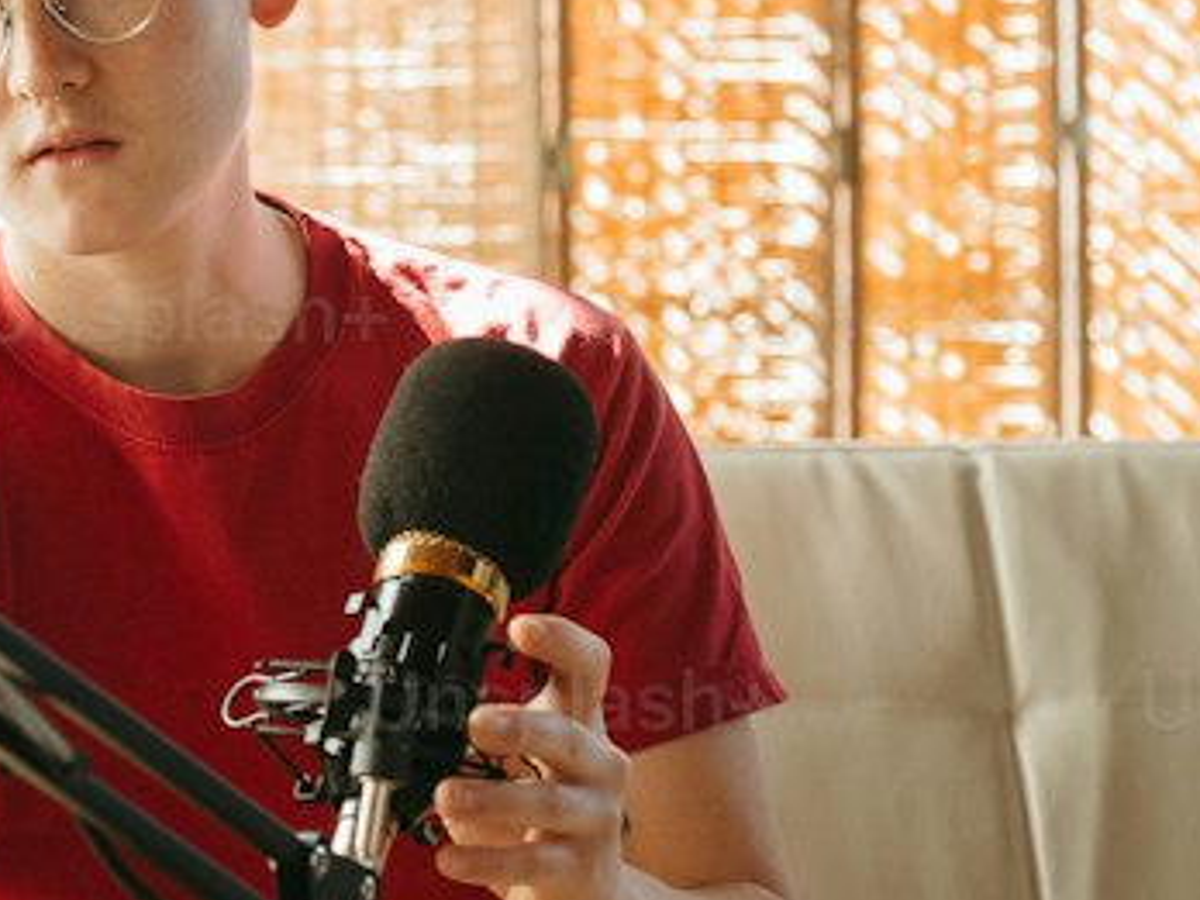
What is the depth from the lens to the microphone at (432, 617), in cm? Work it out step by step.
Edge pixels: (520, 344), (354, 848)
Real size across the view ≈ 18.0 cm
Apparent size = sqrt((520 - 354)^2 + (848 - 344)^2) = 531 px
Focal length ≈ 4260 px
Depth = focal length * real size / apparent size = 4260 * 18.0 / 531 = 144.4 cm
